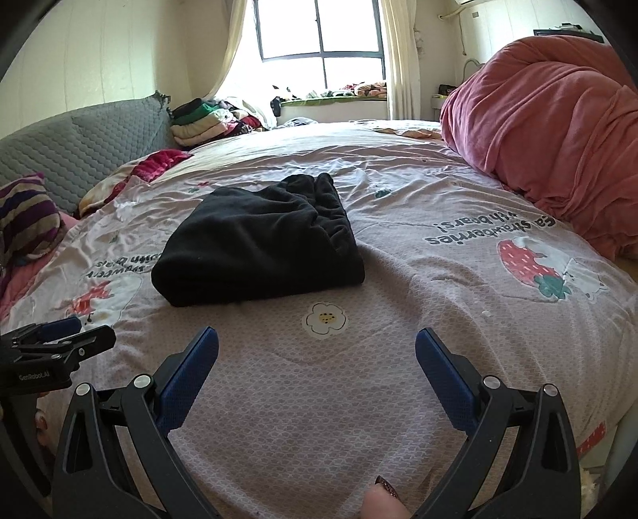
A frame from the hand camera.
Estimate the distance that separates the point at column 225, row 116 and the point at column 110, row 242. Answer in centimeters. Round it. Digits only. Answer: 175
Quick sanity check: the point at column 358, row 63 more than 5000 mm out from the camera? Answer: No.
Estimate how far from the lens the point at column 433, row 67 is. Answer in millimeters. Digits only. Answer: 2037
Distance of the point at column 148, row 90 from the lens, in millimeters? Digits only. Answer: 1381
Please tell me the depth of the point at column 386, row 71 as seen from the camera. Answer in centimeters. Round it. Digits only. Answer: 215
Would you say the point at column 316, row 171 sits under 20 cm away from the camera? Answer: No.
